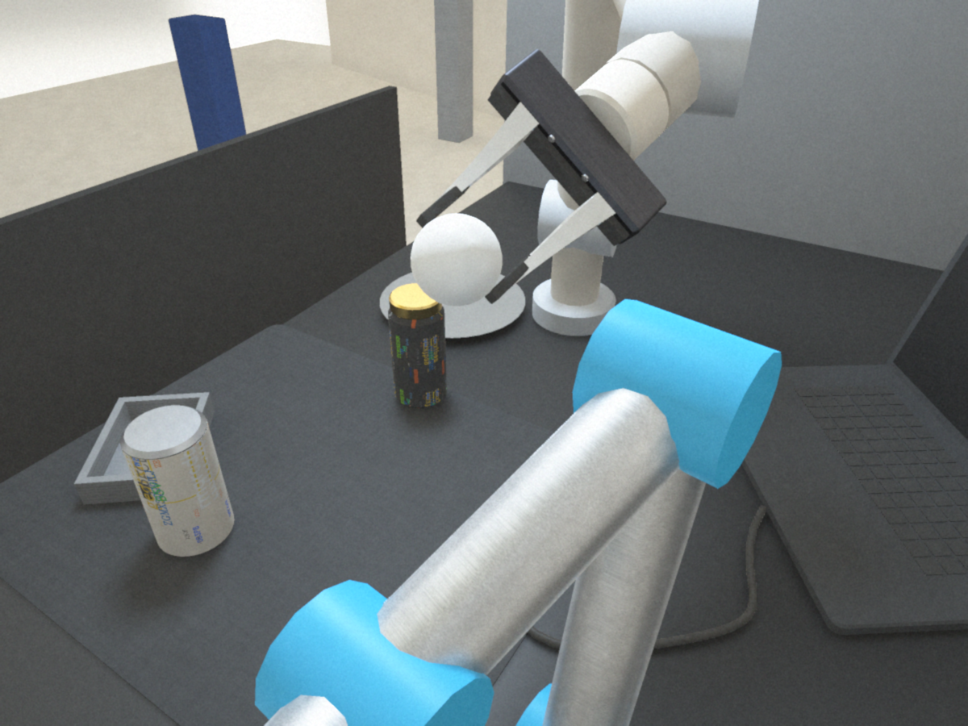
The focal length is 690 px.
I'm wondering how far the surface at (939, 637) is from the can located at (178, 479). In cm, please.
around 61.6 cm

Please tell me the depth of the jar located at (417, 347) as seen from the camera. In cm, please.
around 72.6 cm

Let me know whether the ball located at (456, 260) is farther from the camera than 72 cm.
no

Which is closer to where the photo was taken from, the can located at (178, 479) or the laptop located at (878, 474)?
the can

